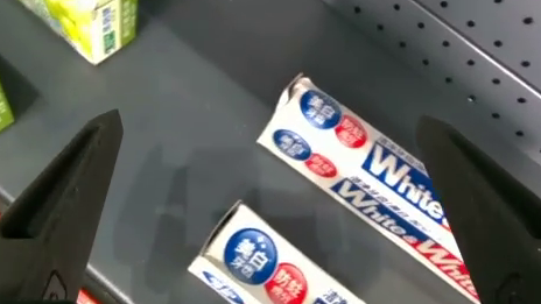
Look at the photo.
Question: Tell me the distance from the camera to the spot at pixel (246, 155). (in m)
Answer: ~0.257 metres

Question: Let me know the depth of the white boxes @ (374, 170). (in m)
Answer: ~0.225 metres

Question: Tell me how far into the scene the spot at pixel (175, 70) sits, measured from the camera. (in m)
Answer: ~0.264 metres

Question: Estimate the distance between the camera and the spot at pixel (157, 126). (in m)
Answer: ~0.245 metres

